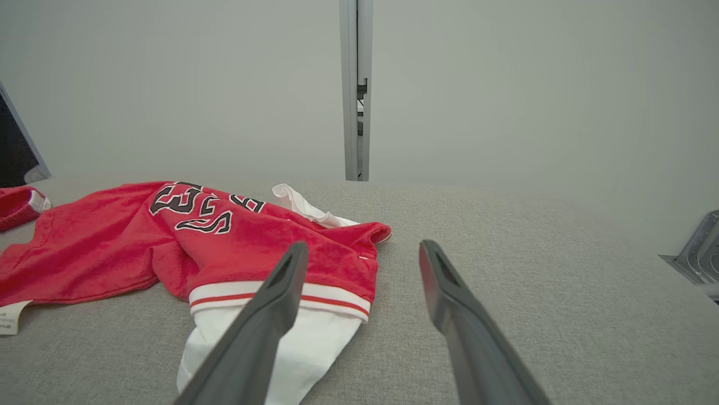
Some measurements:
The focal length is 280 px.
pixel (523, 57) z-depth: 0.490 m
pixel (53, 302) distance to camera: 0.206 m
camera range to pixel (526, 200): 0.384 m
depth gap pixel (464, 79) vs pixel (107, 219): 0.248 m
true distance pixel (526, 200) to pixel (182, 287): 0.420 m
pixel (481, 115) vs pixel (182, 287) closest: pixel (182, 287)
